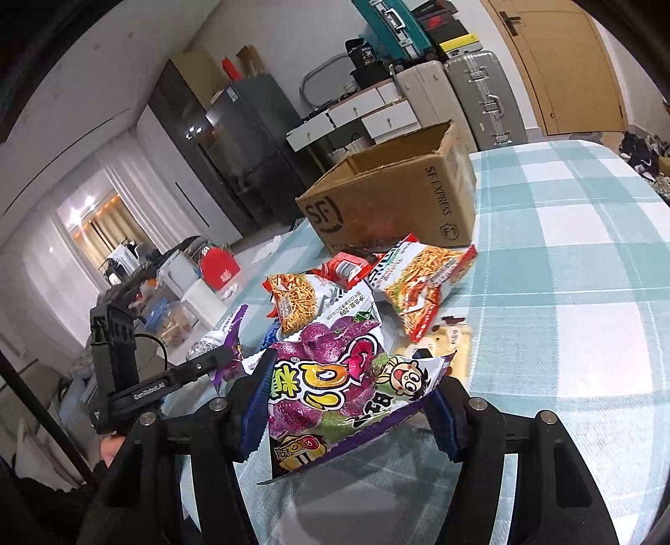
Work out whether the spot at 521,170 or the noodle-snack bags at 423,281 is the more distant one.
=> spot at 521,170
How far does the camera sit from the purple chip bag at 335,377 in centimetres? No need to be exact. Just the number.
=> 10
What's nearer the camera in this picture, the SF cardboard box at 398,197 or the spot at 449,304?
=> spot at 449,304
